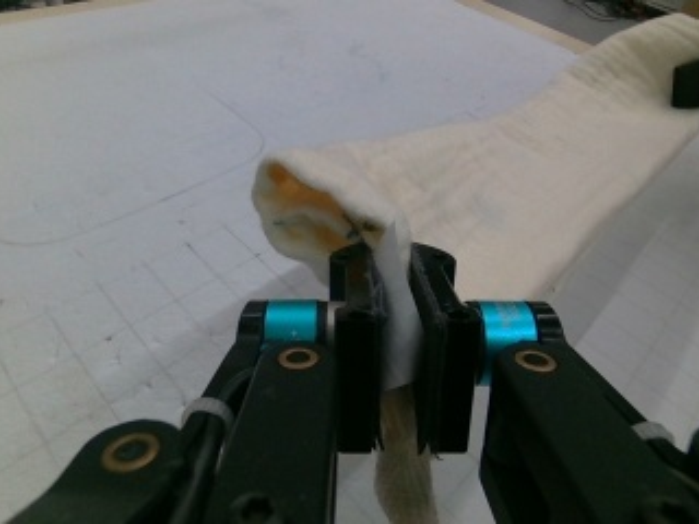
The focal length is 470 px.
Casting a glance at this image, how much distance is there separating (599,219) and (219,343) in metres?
0.15

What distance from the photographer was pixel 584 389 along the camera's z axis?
0.215ft

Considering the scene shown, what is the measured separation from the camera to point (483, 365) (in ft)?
0.27

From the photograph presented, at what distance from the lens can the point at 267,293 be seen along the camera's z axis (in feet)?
0.63

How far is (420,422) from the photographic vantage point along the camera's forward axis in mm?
86

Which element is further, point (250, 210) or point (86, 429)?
point (250, 210)

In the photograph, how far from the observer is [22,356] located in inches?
6.24

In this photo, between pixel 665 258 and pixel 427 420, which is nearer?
pixel 427 420

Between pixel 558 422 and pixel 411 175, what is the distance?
0.419 feet

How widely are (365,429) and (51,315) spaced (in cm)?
14.4

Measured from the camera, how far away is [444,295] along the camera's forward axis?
0.09m

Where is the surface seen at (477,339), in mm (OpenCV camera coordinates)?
(21, 13, 79)

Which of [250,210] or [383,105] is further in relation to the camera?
[383,105]

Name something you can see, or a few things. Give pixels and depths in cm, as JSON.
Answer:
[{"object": "cloth", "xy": [520, 184], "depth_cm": 19.5}]

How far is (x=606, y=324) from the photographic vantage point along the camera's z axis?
209 mm

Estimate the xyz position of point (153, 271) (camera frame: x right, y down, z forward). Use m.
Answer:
(-0.080, 0.004, 0.193)

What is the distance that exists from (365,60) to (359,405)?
1.104 ft

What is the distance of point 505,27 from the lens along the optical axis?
46.4 centimetres
